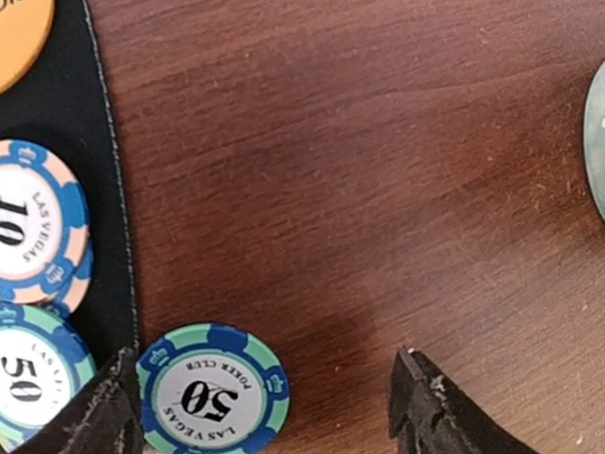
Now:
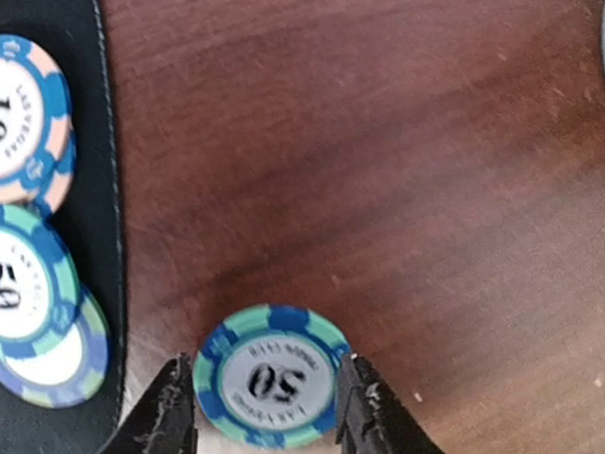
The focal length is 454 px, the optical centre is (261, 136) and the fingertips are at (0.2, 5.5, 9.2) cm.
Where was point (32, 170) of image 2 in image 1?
[52, 275]
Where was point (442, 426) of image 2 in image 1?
out of view
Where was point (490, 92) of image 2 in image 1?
[479, 193]
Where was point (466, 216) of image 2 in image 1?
[456, 307]
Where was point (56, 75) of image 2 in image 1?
[74, 185]
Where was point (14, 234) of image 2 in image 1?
[34, 334]
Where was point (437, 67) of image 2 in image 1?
[430, 173]
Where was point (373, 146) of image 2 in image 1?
[371, 249]
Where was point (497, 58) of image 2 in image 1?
[485, 160]
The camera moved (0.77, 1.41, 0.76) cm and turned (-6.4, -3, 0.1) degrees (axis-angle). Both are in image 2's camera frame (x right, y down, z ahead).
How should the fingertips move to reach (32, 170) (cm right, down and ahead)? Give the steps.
Same point in image 1: (52, 275)
Lens distortion: significant, but it mostly cancels in the depth
Without the rotation = (52, 275) rotated by (6.4, 3, -0.1) degrees = (85, 219)
Disparity in x = 85 - 32 = 53 px
Pixels from centre = 85 - 261 = -176 px
Depth = (focal length * move right - pixels from centre * move ahead) / disparity = (454 * 0.77 - (-176) * 0.76) / 53 = (349.58 - (-133.76)) / 53 = 483.34 / 53 = 9.1 cm
Right of the camera ~ -5.1 cm
Down from the camera ~ 0.7 cm
Offset = (right, down, depth) - fingertips = (-5.1, 0.7, 9.1) - (0.2, 5.5, 9.2) = (-5.3, -4.8, -0.1) cm
If I closed now, would that point be between the fingertips? no
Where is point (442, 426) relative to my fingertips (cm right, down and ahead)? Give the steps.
Same point in image 1: out of view, so can't triangulate
Depth by eye ~ 10.0 cm
Right of the camera ~ 5.0 cm
Down from the camera ~ 7.9 cm
Offset = (right, down, depth) - fingertips = (5.0, 7.9, 10.0) - (0.2, 5.5, 9.2) = (4.8, 2.4, 0.8) cm
If I closed now, would that point be between the fingertips? no
